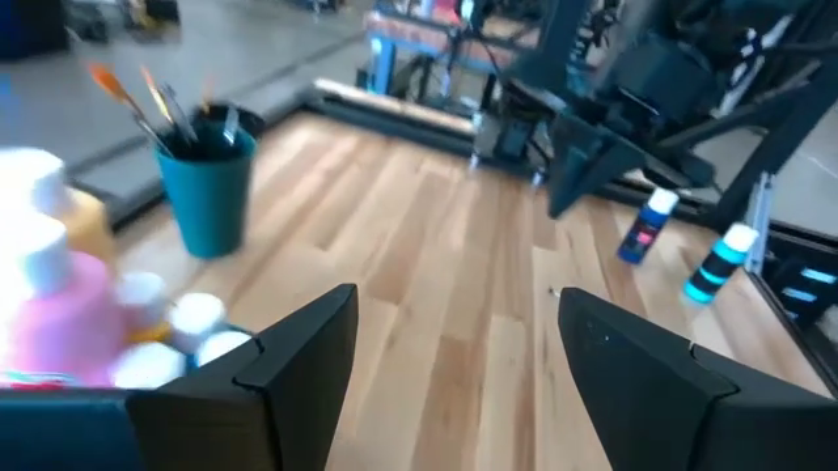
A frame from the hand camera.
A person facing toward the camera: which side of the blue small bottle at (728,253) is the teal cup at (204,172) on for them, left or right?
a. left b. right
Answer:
b
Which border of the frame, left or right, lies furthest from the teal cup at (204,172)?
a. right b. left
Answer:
a
